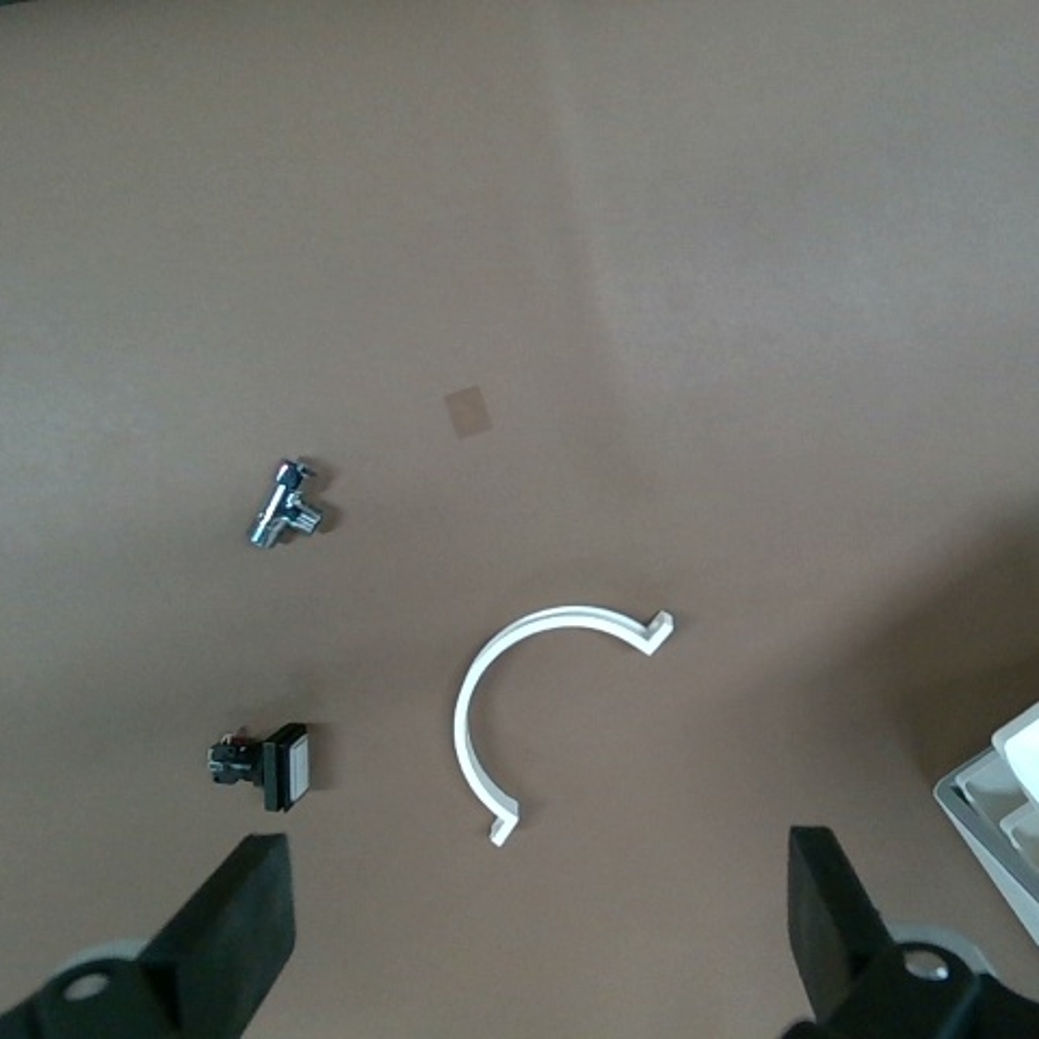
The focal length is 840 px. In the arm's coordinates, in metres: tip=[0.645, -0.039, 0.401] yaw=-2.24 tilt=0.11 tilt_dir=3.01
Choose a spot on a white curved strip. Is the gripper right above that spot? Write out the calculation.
White curved strip: at (646, 637)
Where the gripper would land: (546, 511)
Offset right in the picture ≈ 0.064 m
Offset up in the picture ≈ -0.086 m
Picture right, in the arm's axes = (cos(yaw), sin(yaw)) = (cos(-2.24), sin(-2.24)) = (-0.620, -0.784)
Picture up, in the arm's axes = (-sin(yaw), cos(yaw)) = (0.784, -0.620)
Move = offset right · picture right + offset up · picture up = 0.064 · (-0.620, -0.784) + (-0.086) · (0.784, -0.620) = (-0.107, 0.003) m
New position = tip + move = (0.645, -0.039) + (-0.107, 0.003) = (0.538, -0.036) m
Distance to move = √((-0.107)² + 0.003²) = 0.107 m
Lined up (within 0.02 m)? 0.107 ≥ 0.02, so no
